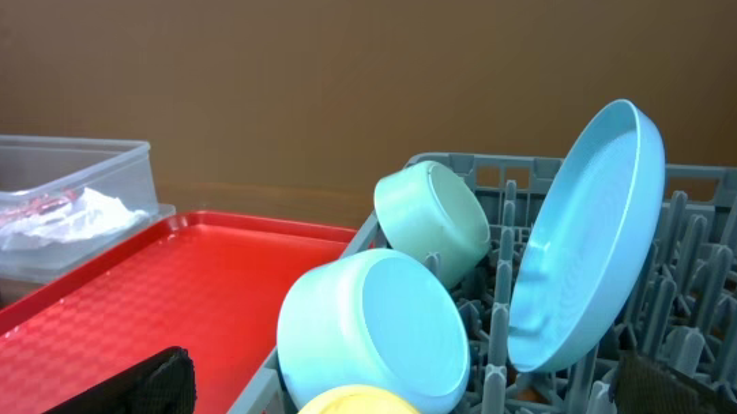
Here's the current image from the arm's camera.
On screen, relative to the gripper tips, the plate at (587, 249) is higher.
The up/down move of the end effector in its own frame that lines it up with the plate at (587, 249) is 9.1 cm down.
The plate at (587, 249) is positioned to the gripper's right.
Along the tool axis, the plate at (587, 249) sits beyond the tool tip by 21.2 cm.
